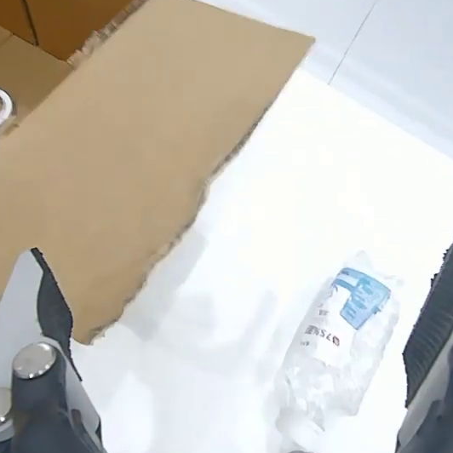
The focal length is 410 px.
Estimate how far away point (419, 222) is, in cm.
45.8
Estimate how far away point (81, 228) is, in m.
0.21
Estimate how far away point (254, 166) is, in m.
0.43
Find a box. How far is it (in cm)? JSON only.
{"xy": [209, 95], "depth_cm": 25.0}
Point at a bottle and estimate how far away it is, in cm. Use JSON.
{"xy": [343, 343], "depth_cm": 33.8}
